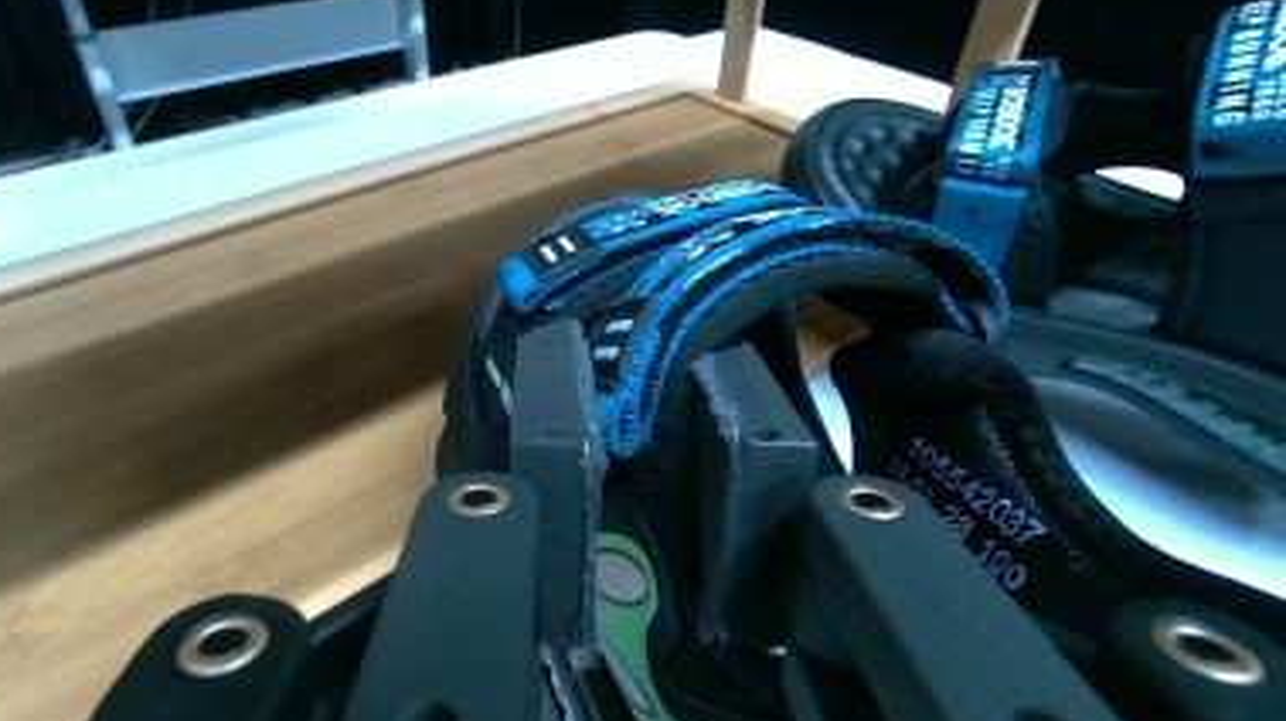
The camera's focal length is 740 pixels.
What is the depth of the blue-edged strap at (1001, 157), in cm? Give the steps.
Actual size ≈ 1.9 cm
Opposite edges: (951, 143), (1036, 168)
Size in pixels = √((1036 - 951)² + (168 - 143)²) = 89 px
Distance from the camera = focal length · actual size / size in pixels = 740 · 1.9 / 89 = 15.8 cm
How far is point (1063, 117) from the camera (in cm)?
18.1
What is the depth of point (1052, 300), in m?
0.190
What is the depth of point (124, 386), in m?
0.235
